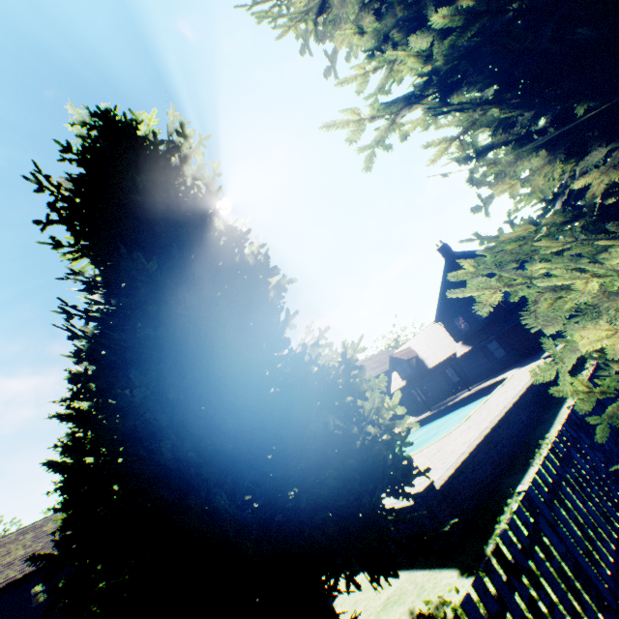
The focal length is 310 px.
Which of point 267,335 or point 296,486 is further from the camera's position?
point 267,335

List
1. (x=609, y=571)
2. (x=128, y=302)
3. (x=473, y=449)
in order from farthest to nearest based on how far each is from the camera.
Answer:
(x=473, y=449)
(x=128, y=302)
(x=609, y=571)

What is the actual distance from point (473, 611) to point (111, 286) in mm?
6947

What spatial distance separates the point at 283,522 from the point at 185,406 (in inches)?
67.0

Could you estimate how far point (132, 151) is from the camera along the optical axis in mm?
6770

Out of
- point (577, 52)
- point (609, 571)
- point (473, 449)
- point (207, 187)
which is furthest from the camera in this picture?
point (473, 449)

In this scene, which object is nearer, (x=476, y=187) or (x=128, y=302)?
(x=476, y=187)

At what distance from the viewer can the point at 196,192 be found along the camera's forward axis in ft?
22.6

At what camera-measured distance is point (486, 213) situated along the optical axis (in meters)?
3.02

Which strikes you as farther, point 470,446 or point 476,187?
point 470,446

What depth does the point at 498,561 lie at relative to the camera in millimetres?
2500

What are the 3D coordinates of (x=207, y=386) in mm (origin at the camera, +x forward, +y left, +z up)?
(4684, 1544, -1164)

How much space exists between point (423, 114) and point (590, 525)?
15.1ft

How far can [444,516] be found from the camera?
599cm

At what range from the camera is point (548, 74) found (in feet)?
7.41

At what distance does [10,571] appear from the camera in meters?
25.5

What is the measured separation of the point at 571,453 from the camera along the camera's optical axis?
3.91 m

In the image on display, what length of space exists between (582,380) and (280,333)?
335cm

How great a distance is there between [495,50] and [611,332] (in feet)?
7.00

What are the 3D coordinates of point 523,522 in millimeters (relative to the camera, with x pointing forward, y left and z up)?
(2857, -1978, -1969)

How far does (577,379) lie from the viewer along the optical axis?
2807 mm

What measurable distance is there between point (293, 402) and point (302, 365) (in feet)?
4.87

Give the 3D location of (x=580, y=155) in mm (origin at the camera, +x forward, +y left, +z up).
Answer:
(2693, -2361, 1342)
